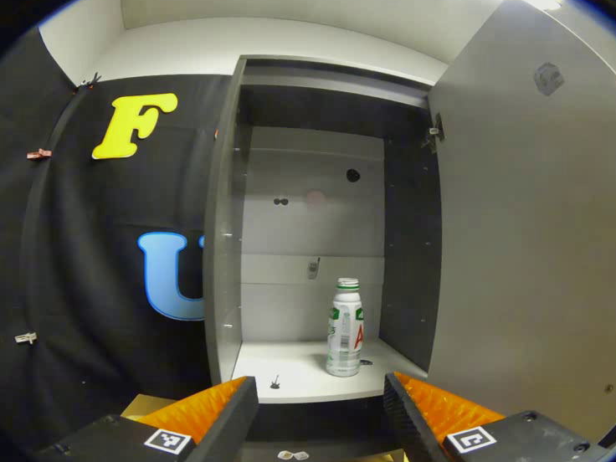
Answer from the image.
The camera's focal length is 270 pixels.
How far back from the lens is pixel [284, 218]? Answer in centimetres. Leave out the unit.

63

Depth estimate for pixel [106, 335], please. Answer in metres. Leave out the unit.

0.63

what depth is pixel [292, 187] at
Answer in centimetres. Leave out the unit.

65

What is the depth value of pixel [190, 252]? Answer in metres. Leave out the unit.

0.74

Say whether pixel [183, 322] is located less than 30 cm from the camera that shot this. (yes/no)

No.

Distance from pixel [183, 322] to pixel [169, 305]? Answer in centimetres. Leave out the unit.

7

